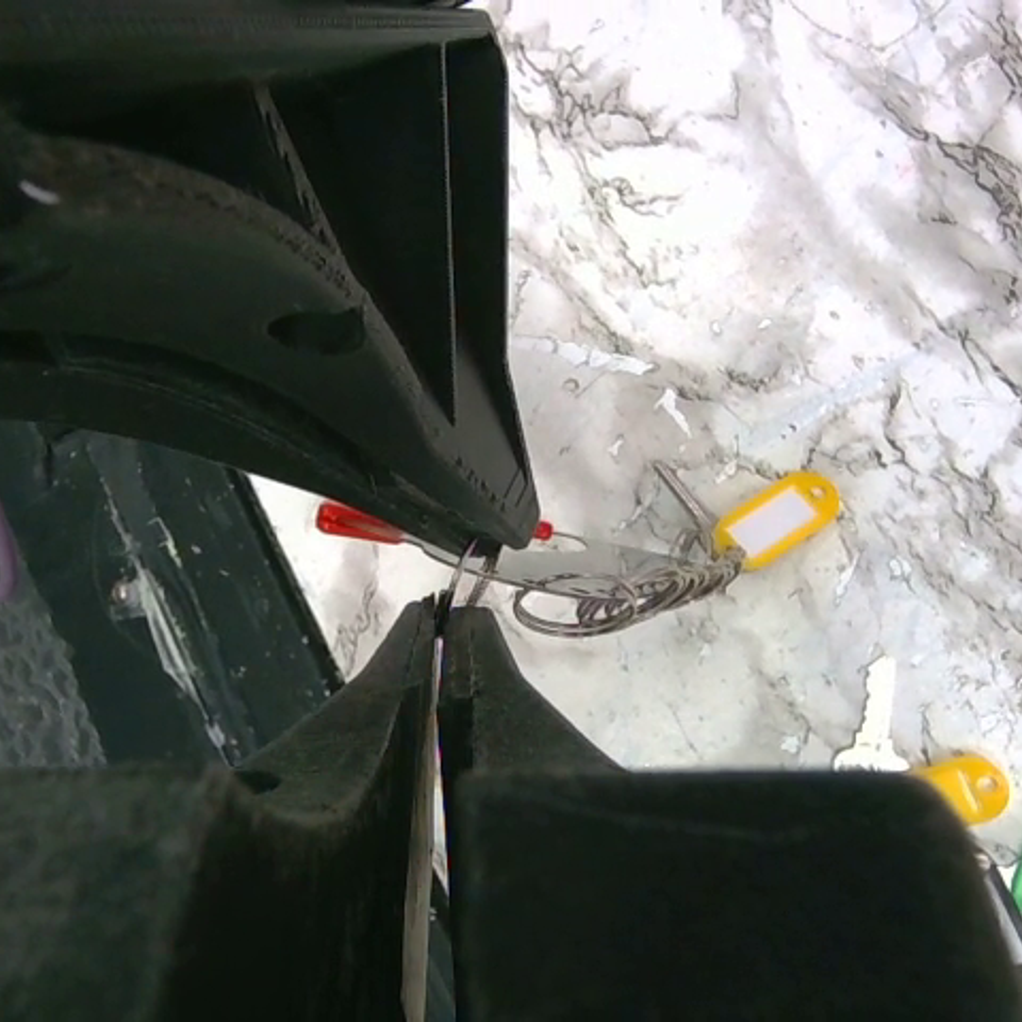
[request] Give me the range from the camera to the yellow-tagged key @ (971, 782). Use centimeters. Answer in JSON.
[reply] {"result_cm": 27.7}
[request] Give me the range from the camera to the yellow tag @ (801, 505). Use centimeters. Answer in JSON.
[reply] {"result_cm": 29.8}
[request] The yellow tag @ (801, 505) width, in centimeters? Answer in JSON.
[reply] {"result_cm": 2.2}
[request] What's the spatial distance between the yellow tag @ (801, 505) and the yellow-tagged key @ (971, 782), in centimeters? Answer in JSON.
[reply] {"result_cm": 10.7}
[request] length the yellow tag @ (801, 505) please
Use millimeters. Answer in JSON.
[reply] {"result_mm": 39}
